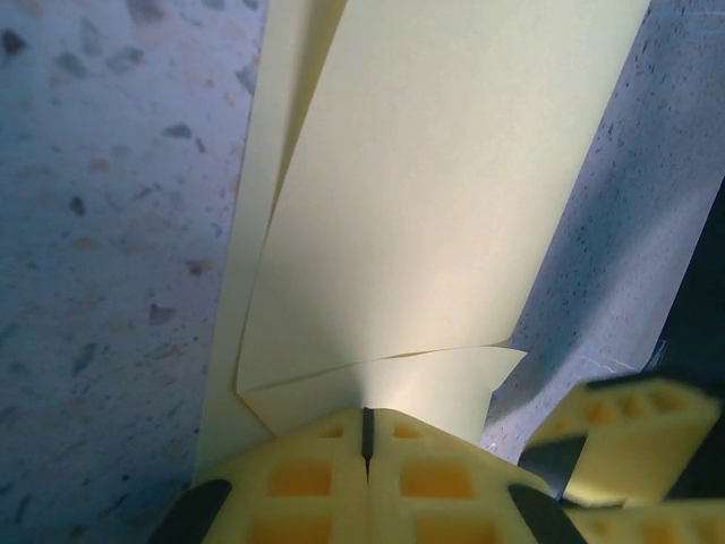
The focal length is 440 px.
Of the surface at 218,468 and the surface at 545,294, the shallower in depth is the surface at 218,468.
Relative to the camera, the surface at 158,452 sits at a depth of 6.0cm.
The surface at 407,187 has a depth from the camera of 7.8cm.
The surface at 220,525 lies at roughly 5.4cm from the camera.
